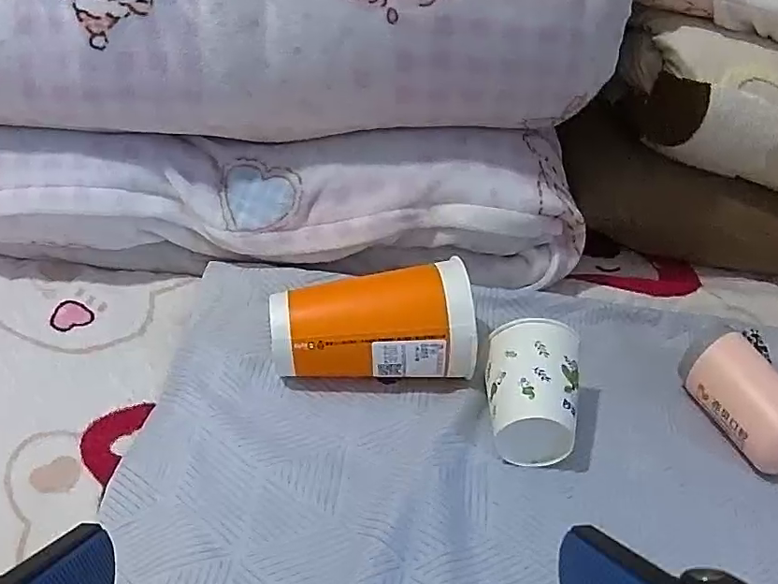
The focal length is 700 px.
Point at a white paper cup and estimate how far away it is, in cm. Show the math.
Pixel: (531, 354)
Opposite edges: (532, 318), (532, 465)
Apparent span = 465 − 318 = 147 px
Real span ≈ 9.6 cm
Depth = focal length × real span / apparent span = 700 × 9.6 / 147 = 45.7 cm
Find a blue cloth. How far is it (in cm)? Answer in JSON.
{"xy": [333, 552], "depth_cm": 38.4}
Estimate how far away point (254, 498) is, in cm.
41.3
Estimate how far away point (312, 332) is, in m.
0.45
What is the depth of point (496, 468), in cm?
43.4
